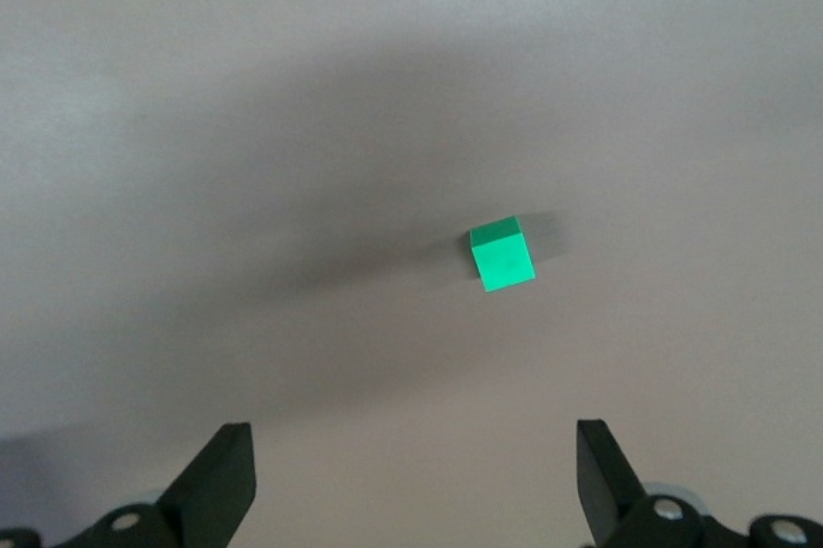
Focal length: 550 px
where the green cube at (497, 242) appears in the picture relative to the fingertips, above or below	above
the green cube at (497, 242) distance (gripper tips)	21.6 cm
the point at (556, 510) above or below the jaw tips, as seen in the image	below
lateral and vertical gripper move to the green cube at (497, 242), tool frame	right by 4.3 cm and up by 2.7 cm
